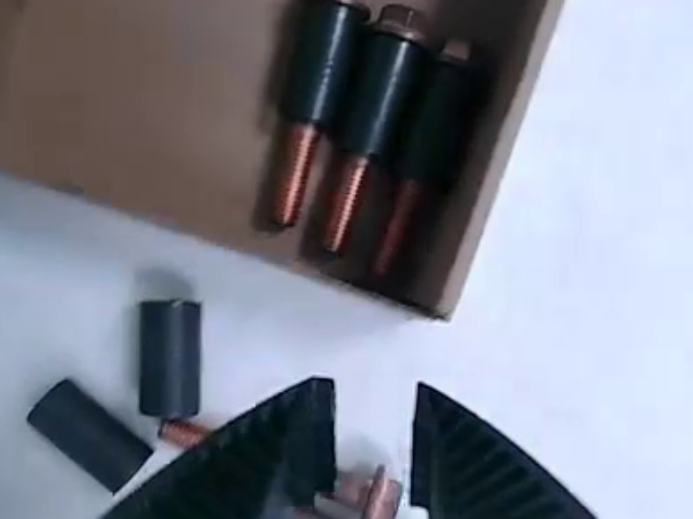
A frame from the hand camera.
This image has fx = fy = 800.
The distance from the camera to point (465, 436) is 12cm.
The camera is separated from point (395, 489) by 23cm.
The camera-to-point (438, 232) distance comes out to 23cm.
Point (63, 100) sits 25cm from the camera.
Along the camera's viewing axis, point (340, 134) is 24cm out.
